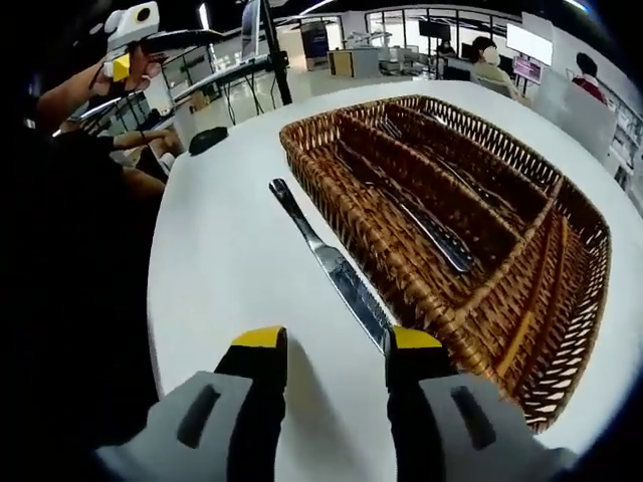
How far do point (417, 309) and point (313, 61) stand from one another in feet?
21.853

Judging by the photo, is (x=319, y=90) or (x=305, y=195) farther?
(x=319, y=90)

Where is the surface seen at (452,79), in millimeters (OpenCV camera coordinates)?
(2374, -3105, 2862)

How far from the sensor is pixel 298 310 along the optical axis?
148 millimetres

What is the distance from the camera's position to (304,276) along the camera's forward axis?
16.5 cm

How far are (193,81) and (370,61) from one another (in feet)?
15.734

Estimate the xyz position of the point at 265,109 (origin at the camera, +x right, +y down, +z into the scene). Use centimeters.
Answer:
(-105.4, -196.1, 277.4)

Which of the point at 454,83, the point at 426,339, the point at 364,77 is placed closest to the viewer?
the point at 426,339

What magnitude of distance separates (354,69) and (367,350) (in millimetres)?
5176

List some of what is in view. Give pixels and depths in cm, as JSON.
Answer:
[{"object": "table knife", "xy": [332, 266], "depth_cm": 16.3}]

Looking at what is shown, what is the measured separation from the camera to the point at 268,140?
33.2 cm

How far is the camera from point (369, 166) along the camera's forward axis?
0.226 m

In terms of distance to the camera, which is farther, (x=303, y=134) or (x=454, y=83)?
(x=454, y=83)

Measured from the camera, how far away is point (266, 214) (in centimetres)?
21.4

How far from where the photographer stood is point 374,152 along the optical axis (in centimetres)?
21.7

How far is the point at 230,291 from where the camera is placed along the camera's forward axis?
0.164m

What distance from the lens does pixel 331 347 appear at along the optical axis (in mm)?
129

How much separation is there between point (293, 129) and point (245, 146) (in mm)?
155
